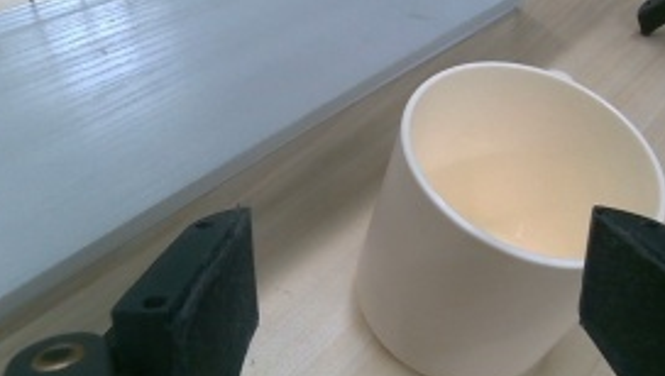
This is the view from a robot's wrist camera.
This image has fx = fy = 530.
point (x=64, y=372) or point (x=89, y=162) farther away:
point (x=89, y=162)
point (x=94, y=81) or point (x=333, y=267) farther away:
point (x=94, y=81)
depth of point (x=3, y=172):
22cm
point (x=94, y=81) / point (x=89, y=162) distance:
5cm
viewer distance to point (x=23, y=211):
21cm
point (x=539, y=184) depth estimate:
21cm
